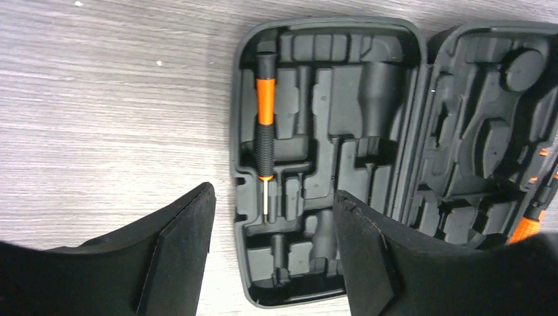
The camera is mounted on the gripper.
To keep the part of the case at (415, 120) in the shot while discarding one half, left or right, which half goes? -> left
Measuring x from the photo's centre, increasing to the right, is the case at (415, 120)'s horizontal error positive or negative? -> positive
